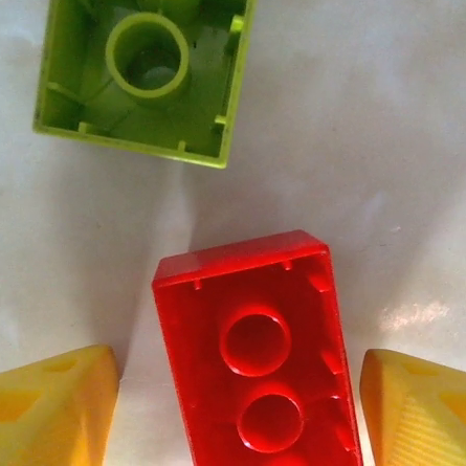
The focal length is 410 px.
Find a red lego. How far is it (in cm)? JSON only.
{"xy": [249, 316], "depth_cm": 7.5}
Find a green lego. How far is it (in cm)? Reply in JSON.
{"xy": [148, 39], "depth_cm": 7.4}
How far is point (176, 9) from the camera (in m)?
0.073
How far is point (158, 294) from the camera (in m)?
0.073
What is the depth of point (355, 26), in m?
0.090
